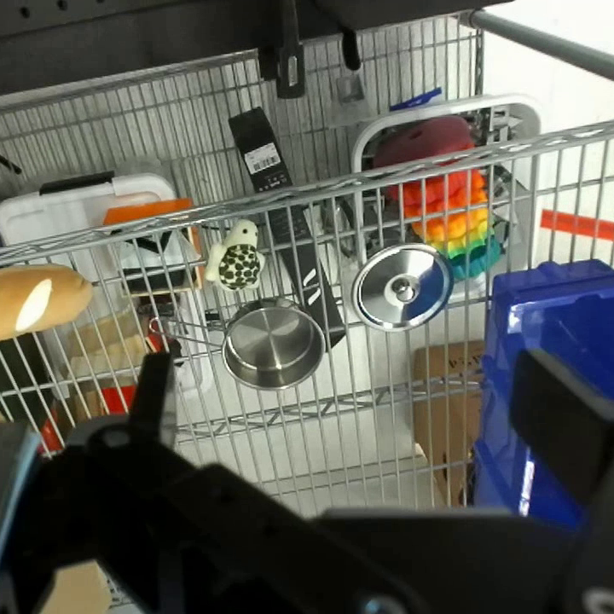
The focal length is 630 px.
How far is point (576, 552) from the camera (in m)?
0.079
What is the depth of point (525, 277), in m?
0.593
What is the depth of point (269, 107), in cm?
111.9
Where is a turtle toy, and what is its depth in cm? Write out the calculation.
Position in the image: (236, 261)
Edges: (229, 290), (246, 220)
Apparent size = sqrt((246 - 229)**2 + (290 - 220)**2) = 72 px
True size ~ 6.4 cm
Distance from the camera = focal length * true size / apparent size = 630 * 6.4 / 72 = 56.0 cm
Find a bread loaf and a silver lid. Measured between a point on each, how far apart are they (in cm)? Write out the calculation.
Bread loaf: pixel (13, 301), depth ~ 52.8 cm
Silver lid: pixel (402, 284), depth ~ 61.6 cm
Difference in the image plane ~ 35.2 cm
Depth difference = 61.6 - 52.8 = 8.8 cm
Total distance = sqrt(difference in the image plane**2 + depth difference**2) = sqrt(35.2**2 + 8.8**2) = 36.3 cm
